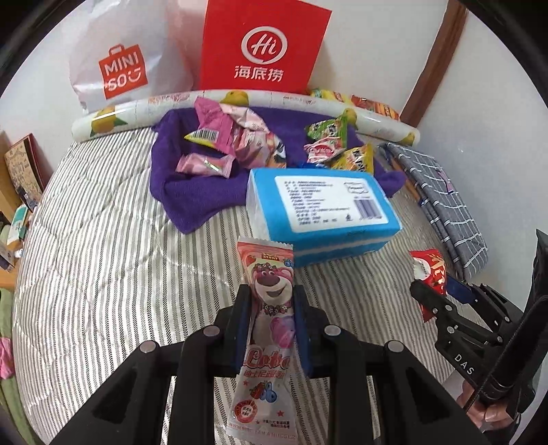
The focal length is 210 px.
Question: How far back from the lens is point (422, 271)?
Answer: The camera is 15.6 centimeters from point (422, 271).

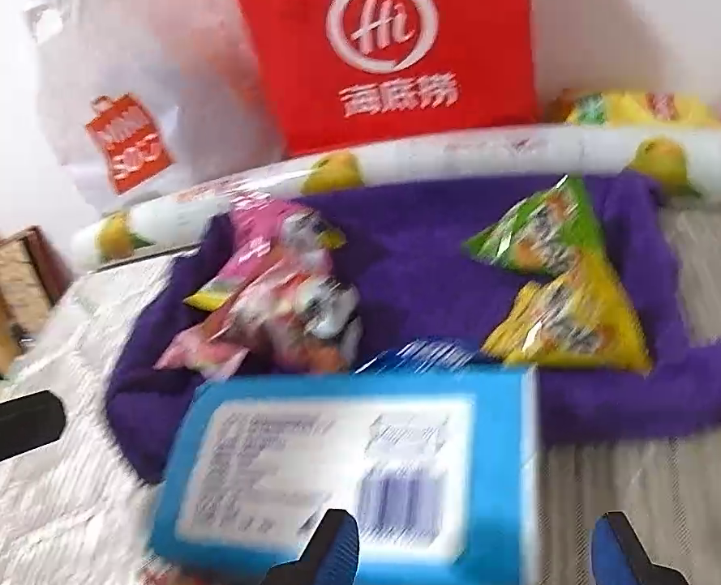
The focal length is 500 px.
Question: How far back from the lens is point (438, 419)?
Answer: The camera is 17.6 centimeters from point (438, 419).

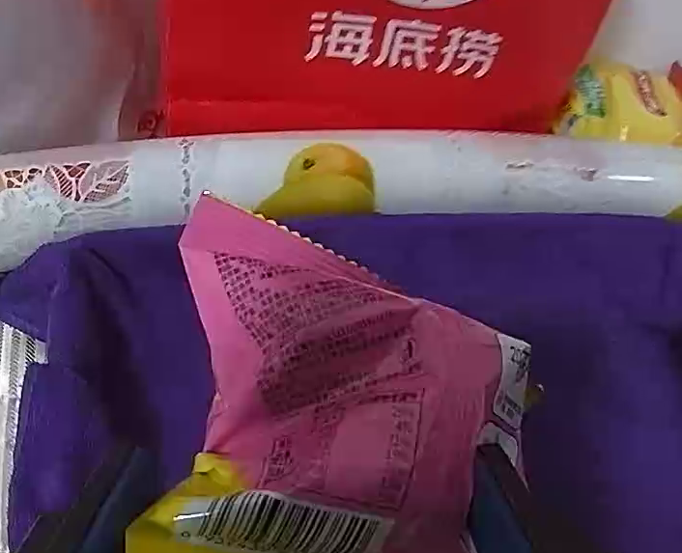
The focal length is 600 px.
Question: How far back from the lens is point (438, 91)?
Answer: The camera is 29.2 centimeters from point (438, 91).

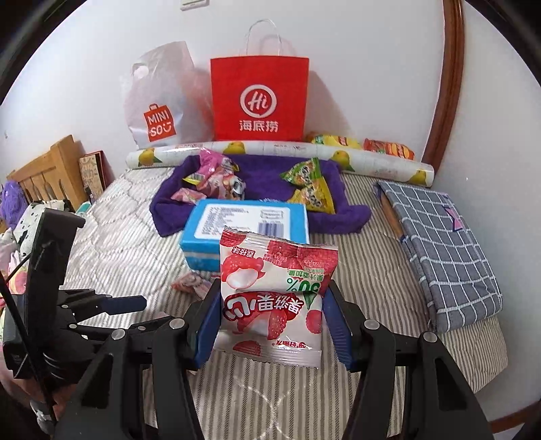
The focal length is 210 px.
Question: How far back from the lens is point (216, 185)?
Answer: The camera is 32.9 centimeters from point (216, 185).

